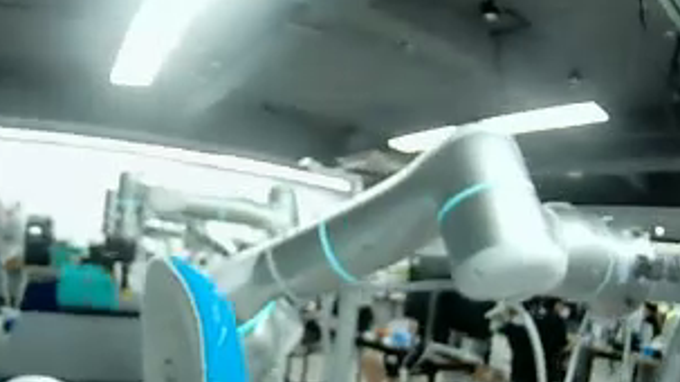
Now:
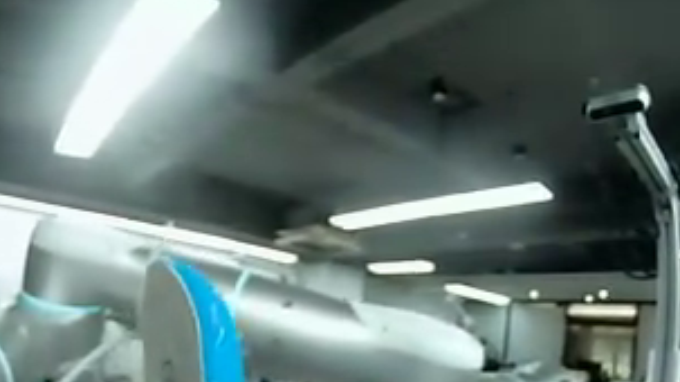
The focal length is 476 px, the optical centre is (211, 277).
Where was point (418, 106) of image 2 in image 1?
[471, 26]
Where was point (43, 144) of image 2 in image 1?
[97, 81]
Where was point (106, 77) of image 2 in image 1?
[160, 0]
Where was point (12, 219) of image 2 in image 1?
[69, 156]
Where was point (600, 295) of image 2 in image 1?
[656, 226]
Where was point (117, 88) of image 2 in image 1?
[172, 11]
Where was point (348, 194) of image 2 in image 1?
[406, 118]
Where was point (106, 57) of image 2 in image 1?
out of view
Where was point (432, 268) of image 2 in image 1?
hidden
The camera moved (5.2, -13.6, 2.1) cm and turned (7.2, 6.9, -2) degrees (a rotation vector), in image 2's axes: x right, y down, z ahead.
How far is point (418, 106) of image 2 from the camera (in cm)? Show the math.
Same point in image 1: (471, 26)
Lens distortion: too large to triangulate
Depth by eye: about 299.3 cm
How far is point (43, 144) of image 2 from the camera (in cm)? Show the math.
Same point in image 1: (97, 81)
Lens distortion: too large to triangulate
Depth by eye: about 436.8 cm
